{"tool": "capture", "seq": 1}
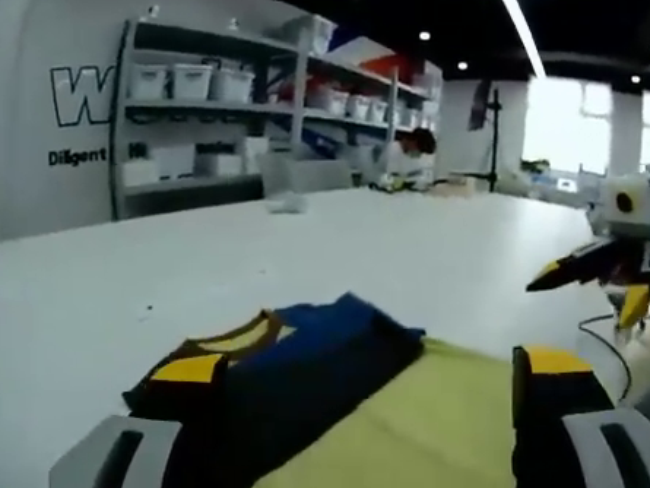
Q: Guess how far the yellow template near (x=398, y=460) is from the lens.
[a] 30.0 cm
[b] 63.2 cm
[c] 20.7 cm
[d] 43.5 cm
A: [c]
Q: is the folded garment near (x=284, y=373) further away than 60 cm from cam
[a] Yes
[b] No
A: [b]
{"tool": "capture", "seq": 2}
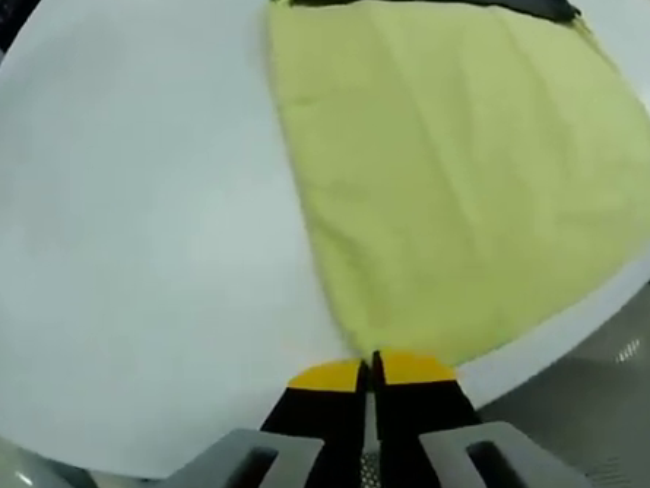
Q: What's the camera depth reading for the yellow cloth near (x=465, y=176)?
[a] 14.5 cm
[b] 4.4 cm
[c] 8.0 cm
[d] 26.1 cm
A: [a]
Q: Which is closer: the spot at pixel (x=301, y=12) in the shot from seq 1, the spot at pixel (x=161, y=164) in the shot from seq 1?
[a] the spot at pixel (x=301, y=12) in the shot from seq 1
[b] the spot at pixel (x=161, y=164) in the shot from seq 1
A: [b]
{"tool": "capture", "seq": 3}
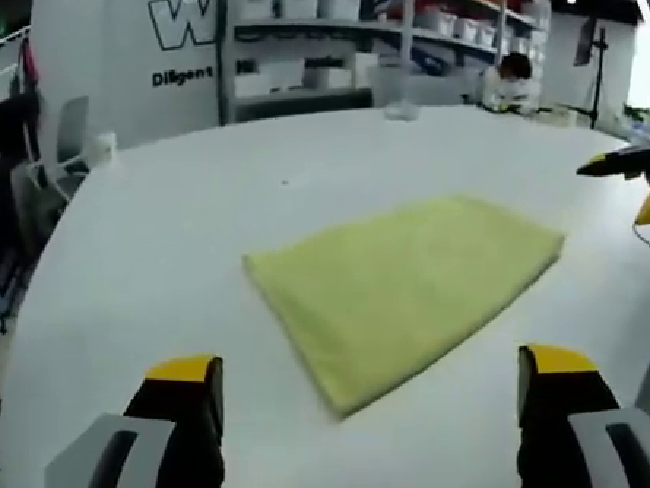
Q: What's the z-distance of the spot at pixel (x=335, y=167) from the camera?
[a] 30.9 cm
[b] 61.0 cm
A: [b]
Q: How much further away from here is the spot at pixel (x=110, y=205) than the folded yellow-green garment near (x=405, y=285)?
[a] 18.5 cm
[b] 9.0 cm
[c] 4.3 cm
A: [a]
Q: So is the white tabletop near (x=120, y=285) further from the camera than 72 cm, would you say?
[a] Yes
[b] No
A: [b]
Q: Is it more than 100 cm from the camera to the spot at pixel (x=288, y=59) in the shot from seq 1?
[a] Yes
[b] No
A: [a]
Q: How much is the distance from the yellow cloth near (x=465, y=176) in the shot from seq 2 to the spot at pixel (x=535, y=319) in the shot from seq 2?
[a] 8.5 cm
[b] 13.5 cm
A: [a]
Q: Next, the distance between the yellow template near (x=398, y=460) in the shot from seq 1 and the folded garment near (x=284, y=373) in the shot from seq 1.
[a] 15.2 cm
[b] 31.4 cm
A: [a]
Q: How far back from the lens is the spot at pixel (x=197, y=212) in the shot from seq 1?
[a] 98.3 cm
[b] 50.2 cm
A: [a]
